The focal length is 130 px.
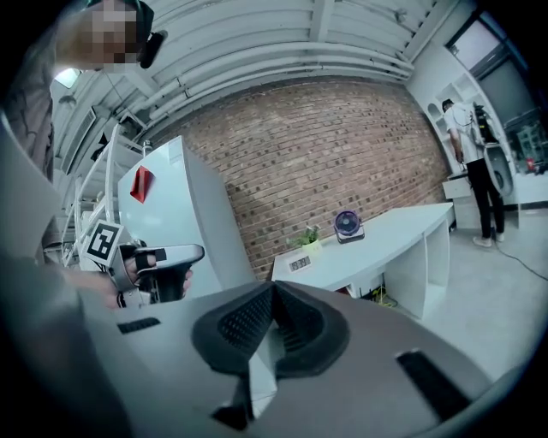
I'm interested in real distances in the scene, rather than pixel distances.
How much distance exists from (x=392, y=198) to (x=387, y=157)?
1.437ft

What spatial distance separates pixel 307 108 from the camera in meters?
1.048

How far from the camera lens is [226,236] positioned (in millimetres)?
688

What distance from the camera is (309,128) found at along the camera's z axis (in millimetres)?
1044

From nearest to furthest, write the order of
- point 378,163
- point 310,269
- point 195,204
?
point 195,204 → point 310,269 → point 378,163

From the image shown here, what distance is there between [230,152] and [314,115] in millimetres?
895

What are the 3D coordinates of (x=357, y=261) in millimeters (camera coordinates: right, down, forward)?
(354, 186, 484)

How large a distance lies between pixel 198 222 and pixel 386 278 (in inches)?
55.98

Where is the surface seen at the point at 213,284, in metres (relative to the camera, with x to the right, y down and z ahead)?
(-0.226, 0.246, 0.422)

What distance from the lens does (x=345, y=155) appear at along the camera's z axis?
103.2cm

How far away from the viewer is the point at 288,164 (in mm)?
1042

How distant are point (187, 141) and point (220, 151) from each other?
441 mm

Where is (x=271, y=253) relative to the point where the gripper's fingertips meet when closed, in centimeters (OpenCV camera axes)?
(-2.4, 23.9, 92.5)

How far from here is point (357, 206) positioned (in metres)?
1.023

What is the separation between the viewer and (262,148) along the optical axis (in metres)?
1.050

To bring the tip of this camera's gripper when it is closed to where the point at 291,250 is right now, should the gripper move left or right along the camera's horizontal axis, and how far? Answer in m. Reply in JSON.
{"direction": "right", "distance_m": 0.143}

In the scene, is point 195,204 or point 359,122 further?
point 359,122

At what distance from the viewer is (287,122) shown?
105.0 cm

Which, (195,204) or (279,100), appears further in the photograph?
(279,100)

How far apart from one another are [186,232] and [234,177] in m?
0.739

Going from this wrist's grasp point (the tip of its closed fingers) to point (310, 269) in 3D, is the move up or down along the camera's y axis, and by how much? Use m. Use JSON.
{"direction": "down", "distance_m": 0.195}

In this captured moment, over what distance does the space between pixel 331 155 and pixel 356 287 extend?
1169mm

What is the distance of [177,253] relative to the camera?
0.530 ft

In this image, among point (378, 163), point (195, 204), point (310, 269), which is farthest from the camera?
point (378, 163)

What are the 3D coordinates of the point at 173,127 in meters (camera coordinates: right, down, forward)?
(-1.180, -1.052, 1.092)

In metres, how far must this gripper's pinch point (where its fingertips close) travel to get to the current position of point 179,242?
0.483
